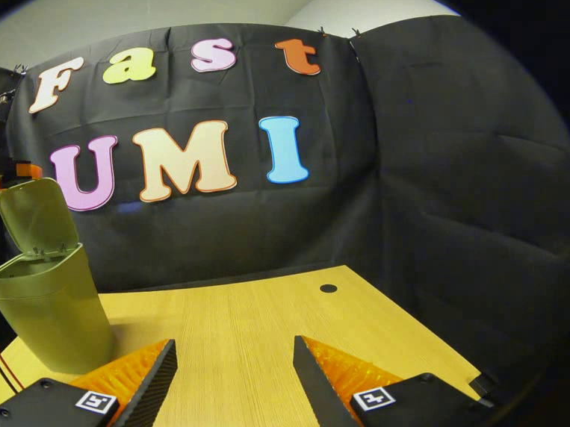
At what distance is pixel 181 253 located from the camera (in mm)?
809

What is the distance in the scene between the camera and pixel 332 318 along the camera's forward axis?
567 millimetres

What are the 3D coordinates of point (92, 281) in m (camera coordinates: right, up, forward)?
(-0.390, -0.146, 0.371)

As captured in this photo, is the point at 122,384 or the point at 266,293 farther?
the point at 266,293

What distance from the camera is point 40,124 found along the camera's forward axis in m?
0.54

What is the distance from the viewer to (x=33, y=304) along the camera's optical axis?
0.666 feet

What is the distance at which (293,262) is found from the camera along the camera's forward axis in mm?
952

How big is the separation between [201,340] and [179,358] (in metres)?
0.08

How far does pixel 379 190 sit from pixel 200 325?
3.045 ft

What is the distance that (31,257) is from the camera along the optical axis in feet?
1.01

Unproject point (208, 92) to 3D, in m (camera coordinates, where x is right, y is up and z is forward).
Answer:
(-0.247, 0.535, 0.804)

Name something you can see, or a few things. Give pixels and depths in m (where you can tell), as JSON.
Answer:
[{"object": "bin lid", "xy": [35, 216]}, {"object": "garbage bin", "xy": [56, 312], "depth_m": 0.232}, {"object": "desk", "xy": [236, 349], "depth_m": 0.444}]

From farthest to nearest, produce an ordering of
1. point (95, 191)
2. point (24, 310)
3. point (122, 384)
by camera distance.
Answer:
point (95, 191), point (24, 310), point (122, 384)

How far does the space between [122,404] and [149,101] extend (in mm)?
988

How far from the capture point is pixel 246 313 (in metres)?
0.59

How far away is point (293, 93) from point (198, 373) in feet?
3.55

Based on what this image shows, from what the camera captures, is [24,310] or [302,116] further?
[302,116]

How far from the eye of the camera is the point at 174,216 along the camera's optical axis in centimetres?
79.2
